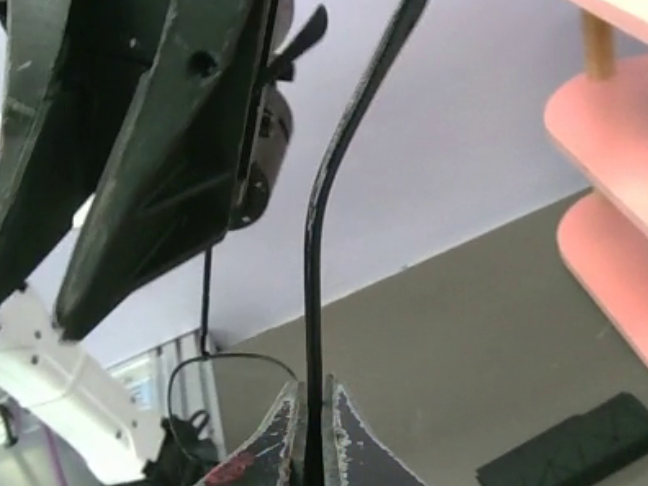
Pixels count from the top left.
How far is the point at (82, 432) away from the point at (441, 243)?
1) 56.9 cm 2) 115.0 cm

1

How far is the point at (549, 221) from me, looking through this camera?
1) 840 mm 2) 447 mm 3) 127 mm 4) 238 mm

1

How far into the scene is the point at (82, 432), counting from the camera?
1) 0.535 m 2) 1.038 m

1

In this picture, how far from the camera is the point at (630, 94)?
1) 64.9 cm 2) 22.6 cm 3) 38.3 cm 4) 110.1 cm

1

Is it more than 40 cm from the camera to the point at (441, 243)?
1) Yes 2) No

1

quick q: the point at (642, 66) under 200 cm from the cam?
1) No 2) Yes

2

